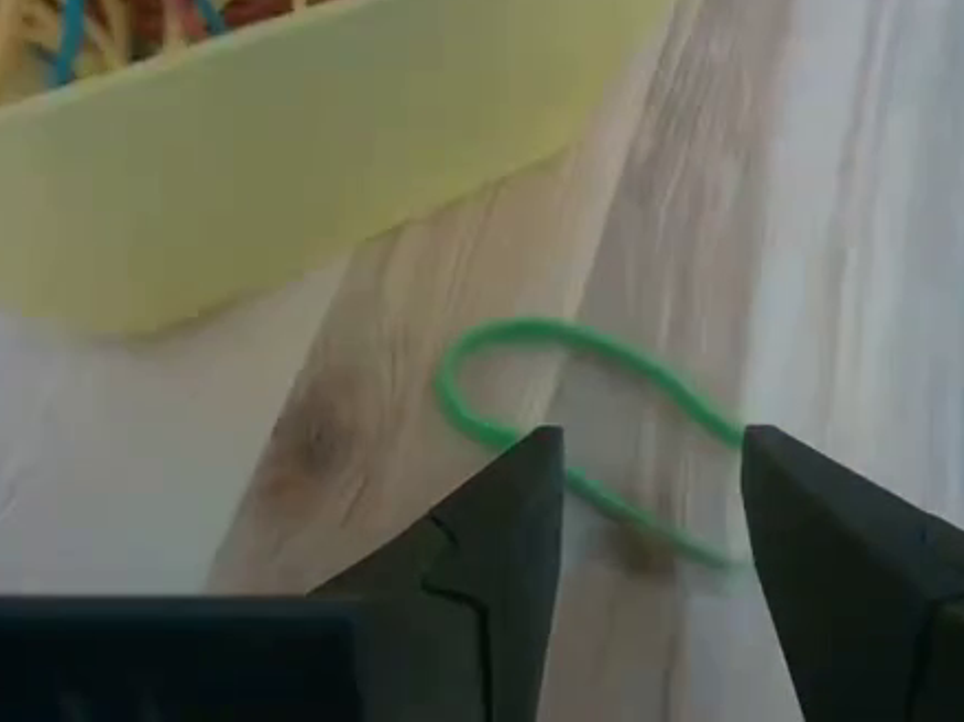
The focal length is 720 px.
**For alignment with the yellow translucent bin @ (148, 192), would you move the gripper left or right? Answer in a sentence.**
The yellow translucent bin @ (148, 192) lies to the gripper's left.

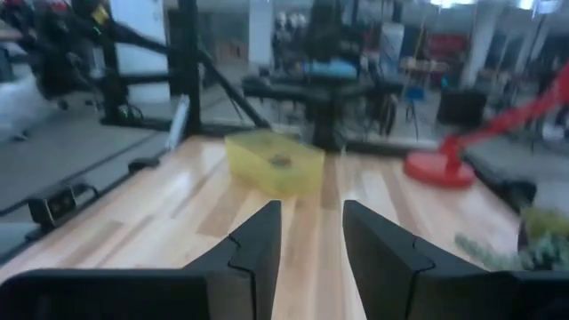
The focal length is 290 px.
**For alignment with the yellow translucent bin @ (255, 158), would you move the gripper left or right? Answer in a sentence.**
The yellow translucent bin @ (255, 158) lies to the gripper's left.

